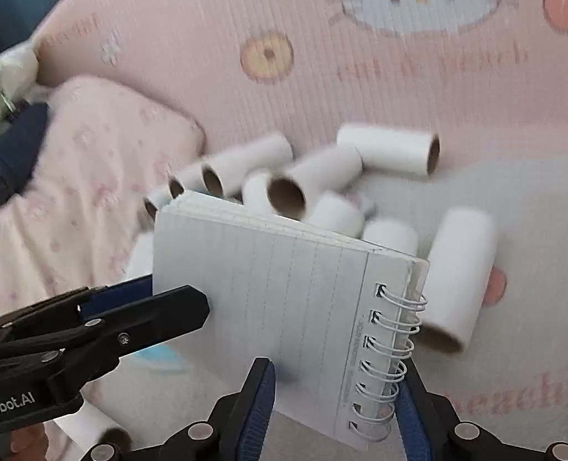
Question: Tell me how much more distant the point at <324, 132> is than the white spiral-bound lined notepad at pixel <289, 302>.
Answer: 28.5 cm

Question: quick q: the point at <51, 152> farther from cam than the pink printed bedding at pixel <438, 87>? True or false?
Answer: true

Question: Any idea how far the pink printed bedding at pixel <438, 87> is from the white spiral-bound lined notepad at pixel <289, 302>?
Answer: 33.7 cm

Question: Guess how far the point at <257, 26> is from the lens.
Answer: 36.3 cm

Question: Compute the depth of the point at <447, 4> in camera coordinates.
Answer: 29.4 cm

